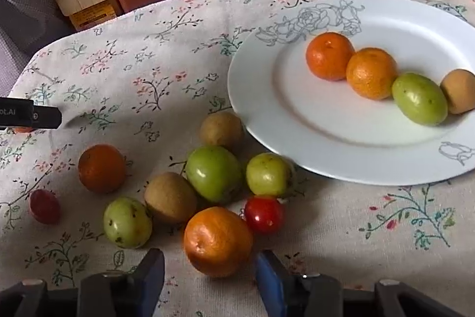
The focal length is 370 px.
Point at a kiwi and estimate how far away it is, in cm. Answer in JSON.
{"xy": [169, 197], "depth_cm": 19.3}
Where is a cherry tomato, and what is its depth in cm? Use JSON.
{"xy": [262, 210], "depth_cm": 17.3}
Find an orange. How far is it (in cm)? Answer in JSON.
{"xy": [219, 241], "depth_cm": 16.2}
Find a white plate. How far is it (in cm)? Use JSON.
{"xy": [309, 119], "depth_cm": 22.1}
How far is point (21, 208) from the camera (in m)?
0.254
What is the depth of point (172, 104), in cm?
27.5
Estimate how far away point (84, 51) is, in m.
0.389
